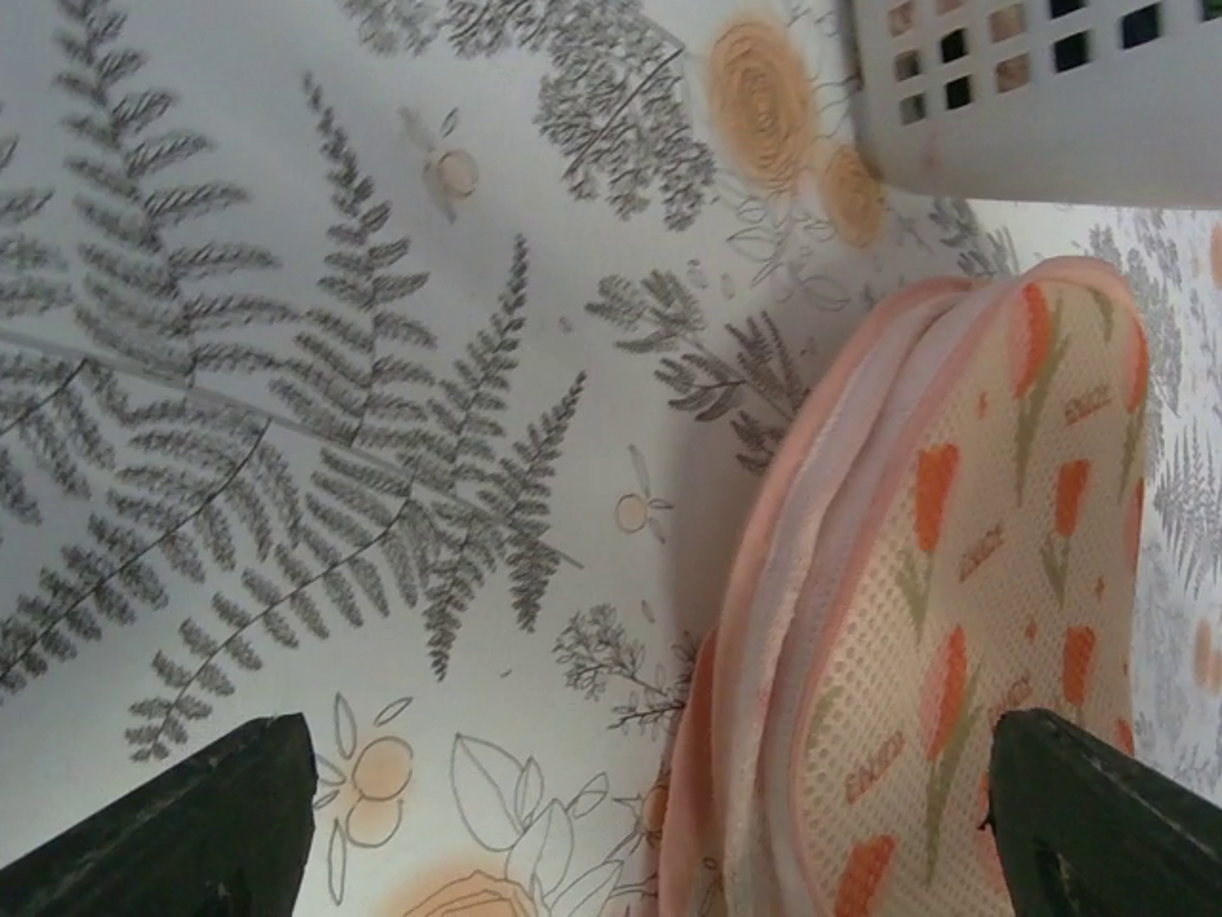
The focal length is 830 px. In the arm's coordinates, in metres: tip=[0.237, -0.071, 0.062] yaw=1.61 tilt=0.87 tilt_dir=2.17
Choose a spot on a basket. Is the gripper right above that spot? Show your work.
Basket: pixel (1173, 104)
Going straight down, the gripper lands at: (406, 662)
Gap right in the image ≈ 0.121 m
Gap up in the image ≈ 0.100 m
Image right, in the arm's axes = (cos(yaw), sin(yaw)) = (cos(1.61), sin(1.61)) = (-0.039, 0.999)
Image up, in the arm's axes = (-sin(yaw), cos(yaw)) = (-0.999, -0.039)
Move = gap right * image right + gap up * image up = 0.121 * (-0.039, 0.999) + 0.100 * (-0.999, -0.039) = (-0.105, 0.117) m
Target = tip + move = (0.237, -0.071) + (-0.105, 0.117) = (0.132, 0.046) m
Length of the move = sqrt((-0.105)^2 + 0.117^2) = 0.157 m
Lined up (within 0.02 m)? 0.157 >= 0.02, so no
